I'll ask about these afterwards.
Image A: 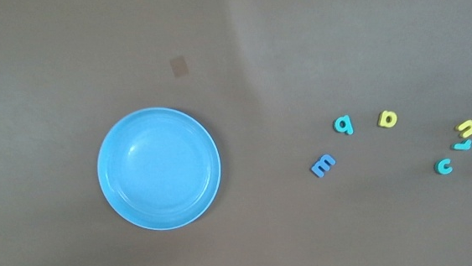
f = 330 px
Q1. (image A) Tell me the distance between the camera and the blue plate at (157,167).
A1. Seen from the camera, the blue plate at (157,167) lies at a depth of 53.9 cm.

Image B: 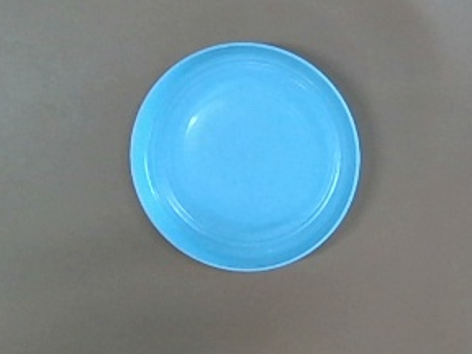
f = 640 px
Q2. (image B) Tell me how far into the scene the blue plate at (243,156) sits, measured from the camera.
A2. Seen from the camera, the blue plate at (243,156) lies at a depth of 56.4 cm.

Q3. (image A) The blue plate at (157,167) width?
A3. The real-world width of the blue plate at (157,167) is close to 19.8 cm.

